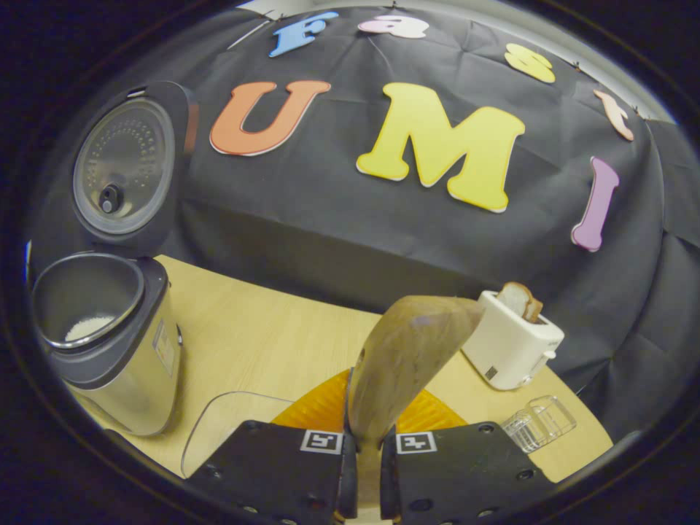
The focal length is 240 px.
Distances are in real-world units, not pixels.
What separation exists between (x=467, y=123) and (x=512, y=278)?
1.502 feet

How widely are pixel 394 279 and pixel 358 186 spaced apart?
26.6cm

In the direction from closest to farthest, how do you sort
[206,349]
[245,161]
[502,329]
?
[206,349] < [502,329] < [245,161]

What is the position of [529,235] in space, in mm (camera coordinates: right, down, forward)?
(433, -87, 467)

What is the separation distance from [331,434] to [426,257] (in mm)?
518

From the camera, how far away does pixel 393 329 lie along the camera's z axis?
0.072 meters

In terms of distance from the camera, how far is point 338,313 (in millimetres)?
549

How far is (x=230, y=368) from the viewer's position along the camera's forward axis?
0.939 ft

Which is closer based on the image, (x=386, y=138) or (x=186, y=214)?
(x=386, y=138)

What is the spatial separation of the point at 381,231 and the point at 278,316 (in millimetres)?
311

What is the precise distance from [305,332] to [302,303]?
126mm

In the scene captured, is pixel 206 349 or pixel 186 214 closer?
pixel 206 349

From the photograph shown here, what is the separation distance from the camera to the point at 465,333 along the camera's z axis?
69mm

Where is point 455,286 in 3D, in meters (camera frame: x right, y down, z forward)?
(0.259, 0.062, 0.548)

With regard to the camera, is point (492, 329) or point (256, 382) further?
point (492, 329)

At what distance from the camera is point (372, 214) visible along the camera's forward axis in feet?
1.778

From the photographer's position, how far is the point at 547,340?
0.966 feet

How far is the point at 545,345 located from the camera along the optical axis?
297 mm

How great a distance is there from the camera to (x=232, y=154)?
56.2 cm

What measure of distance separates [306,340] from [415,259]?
0.316m

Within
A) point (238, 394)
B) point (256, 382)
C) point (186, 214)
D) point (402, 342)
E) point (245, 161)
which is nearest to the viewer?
point (402, 342)

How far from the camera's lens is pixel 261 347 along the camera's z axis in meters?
0.359

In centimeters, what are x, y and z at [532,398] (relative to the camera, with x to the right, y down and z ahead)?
(37.9, 31.2, 30.9)
